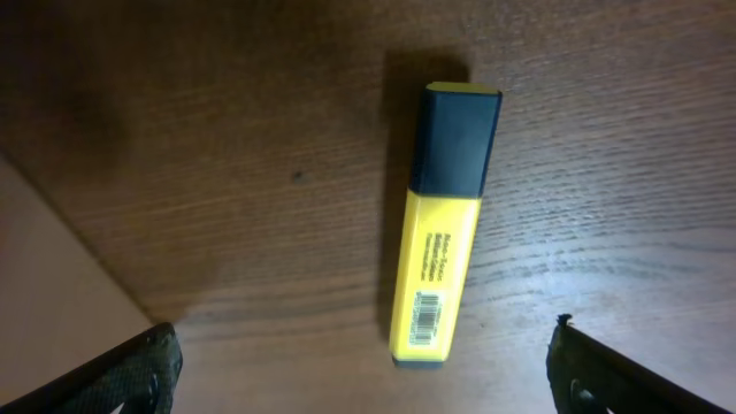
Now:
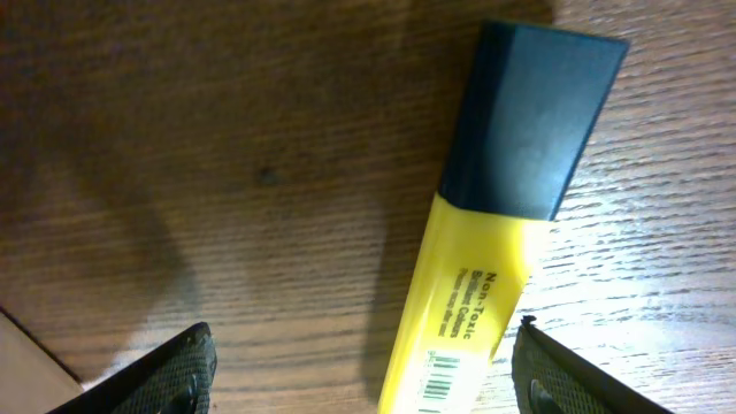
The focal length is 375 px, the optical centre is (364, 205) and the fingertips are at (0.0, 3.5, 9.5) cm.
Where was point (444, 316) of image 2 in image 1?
[422, 267]
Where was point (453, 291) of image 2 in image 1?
[425, 249]
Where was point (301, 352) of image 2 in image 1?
[322, 302]
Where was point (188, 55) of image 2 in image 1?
[251, 103]
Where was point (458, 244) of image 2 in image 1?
[424, 218]
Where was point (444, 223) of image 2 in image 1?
[414, 206]
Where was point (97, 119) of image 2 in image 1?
[191, 143]
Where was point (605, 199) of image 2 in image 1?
[520, 188]
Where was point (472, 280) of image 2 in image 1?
[436, 240]
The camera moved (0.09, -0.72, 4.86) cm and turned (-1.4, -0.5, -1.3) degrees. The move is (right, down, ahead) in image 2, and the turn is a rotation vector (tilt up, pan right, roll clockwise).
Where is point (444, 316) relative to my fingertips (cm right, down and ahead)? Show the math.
Match in image 1: (422, 267)
Lens distortion: small
Corrected for the turn = (422, 267) rotated by (1.4, 0.5, 1.3) degrees = (424, 259)
Disparity in y = 259 − 316 = -57 px
Pixels from centre = 259 − 205 = 54 px
Depth = (focal length × move down − pixels from centre × move ahead) ÷ disparity = (375 × (-0.72) − 54 × 4.86) ÷ (-57) = (-270 − 262.44) ÷ (-57) = -532.44 ÷ (-57) = 9.3 cm
Right of the camera = (x − centre x) × depth ÷ focal length = (444 − 364) × 9.3 ÷ 375 = 2.0 cm
Down from the camera = (y − centre y) × depth ÷ focal length = (316 − 205) × 9.3 ÷ 375 = 2.8 cm
Offset = (right, down, depth) − fingertips = (2.0, 2.8, 9.3) − (0.0, 3.5, 9.5) = (2.0, -0.7, -0.2) cm
Between the fingers? maybe
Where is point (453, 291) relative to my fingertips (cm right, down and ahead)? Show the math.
Match in image 1: (425, 249)
Lens distortion: small
Corrected for the turn = (425, 249) rotated by (1.4, 0.5, 1.3) degrees = (427, 241)
Disparity in y = 241 − 291 = -50 px
Pixels from centre = 241 − 205 = 36 px
Depth = (focal length × move down − pixels from centre × move ahead) ÷ disparity = (375 × (-0.72) − 36 × 4.86) ÷ (-50) = (-270 − 174.96) ÷ (-50) = -444.96 ÷ (-50) = 8.9 cm
Right of the camera = (x − centre x) × depth ÷ focal length = (453 − 364) × 8.9 ÷ 375 = 2.1 cm
Down from the camera = (y − centre y) × depth ÷ focal length = (291 − 205) × 8.9 ÷ 375 = 2.0 cm
Offset = (right, down, depth) − fingertips = (2.1, 2.0, 8.9) − (0.0, 3.5, 9.5) = (2.1, -1.5, -0.6) cm
Between the fingers? maybe
